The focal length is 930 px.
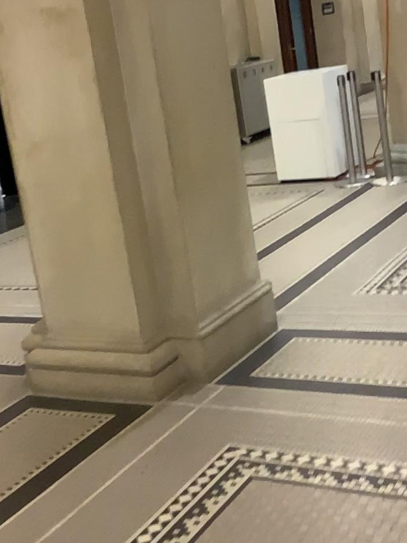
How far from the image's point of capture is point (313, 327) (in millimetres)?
4711

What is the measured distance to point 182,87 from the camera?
409cm

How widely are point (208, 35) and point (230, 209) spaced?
82 cm

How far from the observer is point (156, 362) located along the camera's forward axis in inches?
164

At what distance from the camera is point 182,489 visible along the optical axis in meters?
3.29

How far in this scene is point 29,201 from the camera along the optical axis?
4.10m

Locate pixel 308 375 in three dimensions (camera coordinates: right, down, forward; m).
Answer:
(0.46, 0.45, 4.14)

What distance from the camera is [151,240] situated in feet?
13.4

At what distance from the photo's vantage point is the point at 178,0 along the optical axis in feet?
13.1

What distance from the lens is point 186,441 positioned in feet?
12.0

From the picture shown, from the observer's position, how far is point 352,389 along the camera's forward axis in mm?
3930

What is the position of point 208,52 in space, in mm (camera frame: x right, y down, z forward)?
(22, -1002, 4219)

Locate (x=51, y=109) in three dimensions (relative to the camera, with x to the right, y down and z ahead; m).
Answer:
(-0.65, -0.69, 3.92)
